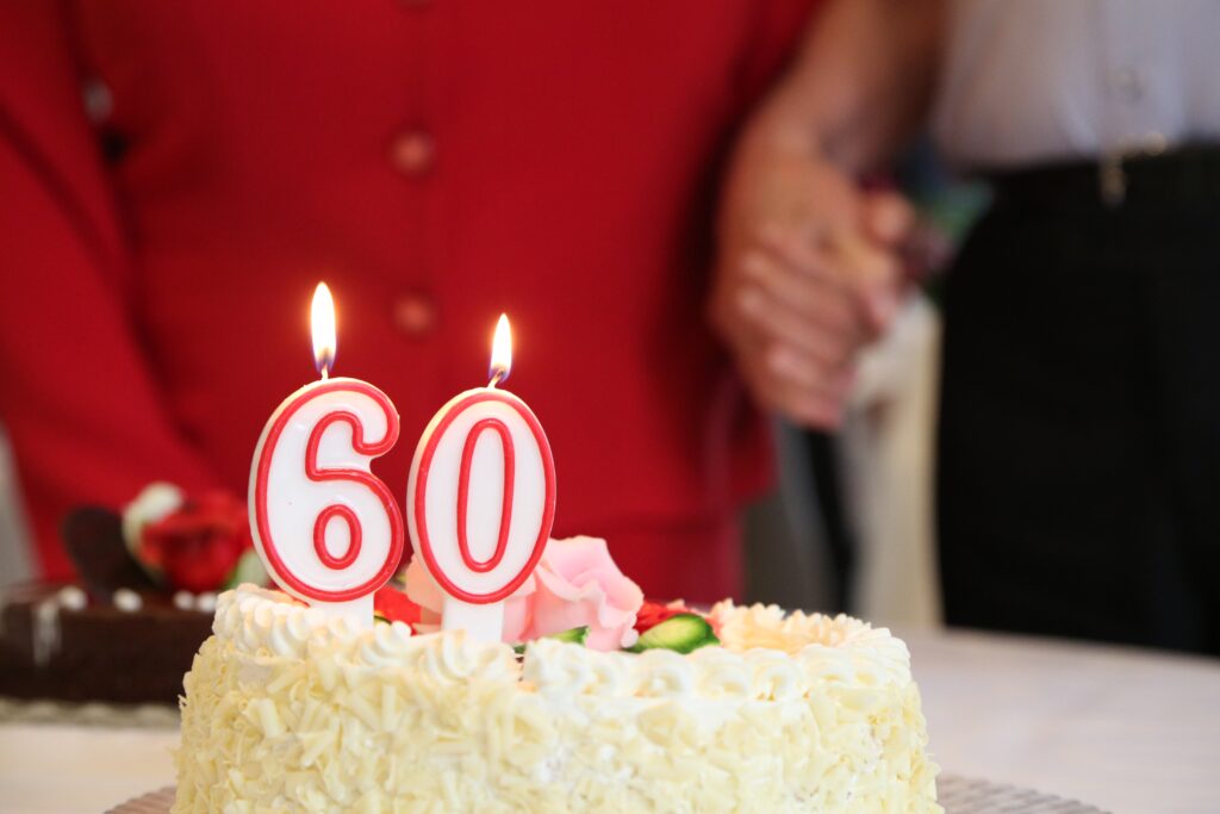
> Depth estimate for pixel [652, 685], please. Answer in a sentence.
The distance between the camera and pixel [652, 685] comes out to 0.536 meters.
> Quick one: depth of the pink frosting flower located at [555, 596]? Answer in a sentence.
By my estimate, the pink frosting flower located at [555, 596] is 0.578 meters from the camera.
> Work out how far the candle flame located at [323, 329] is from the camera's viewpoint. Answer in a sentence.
Seen from the camera, the candle flame located at [323, 329] lies at a depth of 0.563 meters.
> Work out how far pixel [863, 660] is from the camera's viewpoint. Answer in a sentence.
Measured from the camera, pixel [863, 660] is 0.568 meters away.
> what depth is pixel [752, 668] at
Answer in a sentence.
The picture puts pixel [752, 668] at a depth of 0.547 meters.
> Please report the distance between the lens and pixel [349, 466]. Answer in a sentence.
The camera is separated from pixel [349, 466] by 0.565 meters.
